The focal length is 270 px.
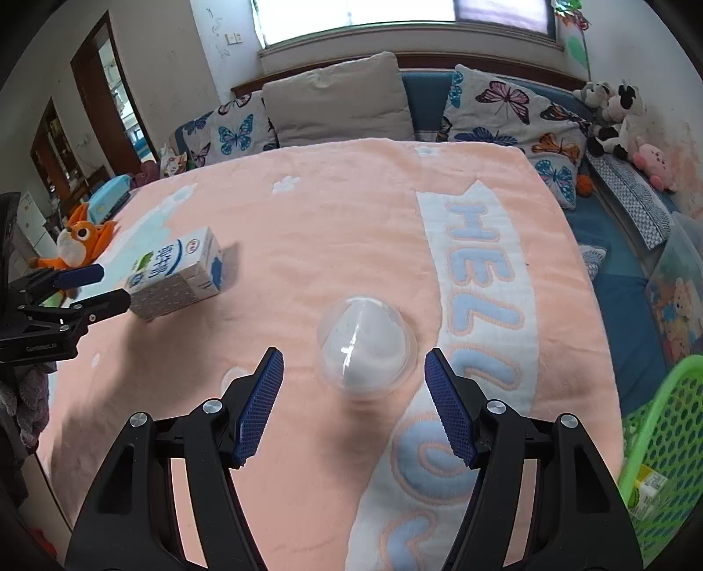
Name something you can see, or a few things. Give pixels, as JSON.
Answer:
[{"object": "green basket", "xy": [659, 443]}, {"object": "clear dome lid", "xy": [366, 346]}]

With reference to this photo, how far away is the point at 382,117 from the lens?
872mm

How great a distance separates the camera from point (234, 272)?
24.8 cm

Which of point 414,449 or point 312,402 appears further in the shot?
point 312,402

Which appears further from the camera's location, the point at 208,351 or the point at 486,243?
the point at 486,243

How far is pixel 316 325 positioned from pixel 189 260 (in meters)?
0.129

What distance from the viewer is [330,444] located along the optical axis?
13.8 centimetres

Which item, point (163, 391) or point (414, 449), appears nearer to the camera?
point (414, 449)

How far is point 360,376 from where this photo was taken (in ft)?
0.539

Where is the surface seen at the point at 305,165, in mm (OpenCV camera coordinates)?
(-74, -178, 377)

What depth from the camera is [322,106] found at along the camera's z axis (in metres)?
0.891

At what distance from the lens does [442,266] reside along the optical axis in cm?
21.3

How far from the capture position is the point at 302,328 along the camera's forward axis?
194 mm

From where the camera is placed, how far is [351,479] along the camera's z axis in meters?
0.123

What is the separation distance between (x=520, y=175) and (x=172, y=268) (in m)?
0.410

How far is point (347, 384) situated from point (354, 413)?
20 mm

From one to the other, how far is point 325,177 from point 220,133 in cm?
108.6

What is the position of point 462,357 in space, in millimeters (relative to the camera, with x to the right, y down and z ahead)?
(70, 48, 161)
